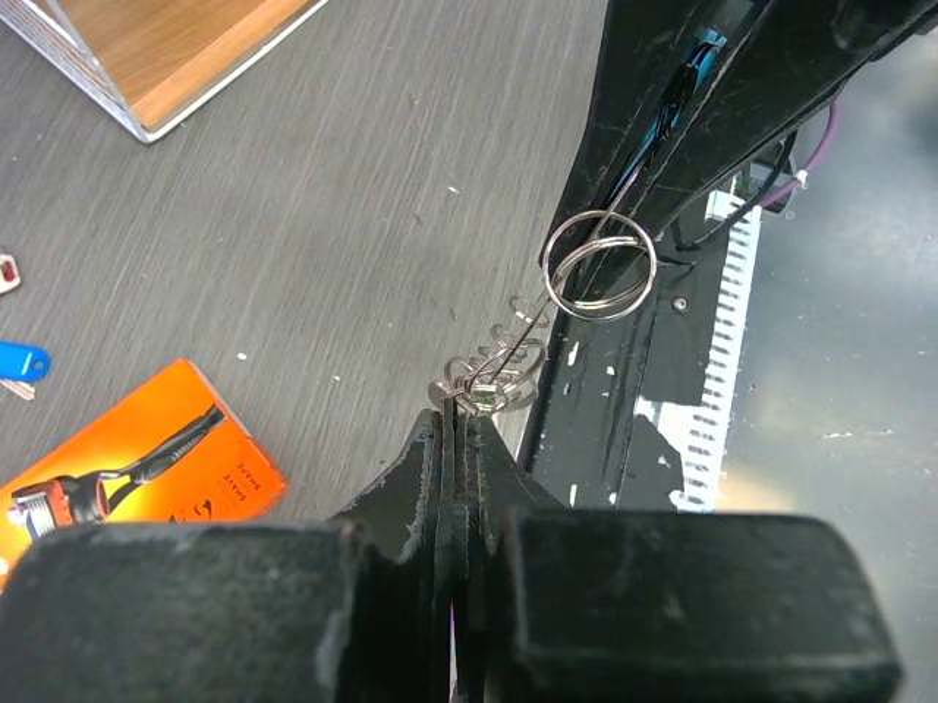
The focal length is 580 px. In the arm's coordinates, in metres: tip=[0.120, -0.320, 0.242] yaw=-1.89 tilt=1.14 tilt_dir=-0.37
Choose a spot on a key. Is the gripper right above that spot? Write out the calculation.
Key: at (21, 388)
Where the gripper would land: (421, 475)
Gap right in the picture ≈ -0.242 m
Gap up in the picture ≈ 0.051 m
Picture right, in the arm's axes = (cos(yaw), sin(yaw)) = (cos(-1.89), sin(-1.89)) = (-0.314, -0.949)
Picture up, in the arm's axes = (-sin(yaw), cos(yaw)) = (0.949, -0.314)
Move = gap right × picture right + gap up × picture up = -0.242 × (-0.314, -0.949) + 0.051 × (0.949, -0.314) = (0.124, 0.214) m
Target = tip + move = (0.120, -0.320) + (0.124, 0.214) = (0.244, -0.106) m
Length of the move = √(0.124² + 0.214²) = 0.247 m
Lined up (within 0.02 m)? 0.247 ≥ 0.02, so no
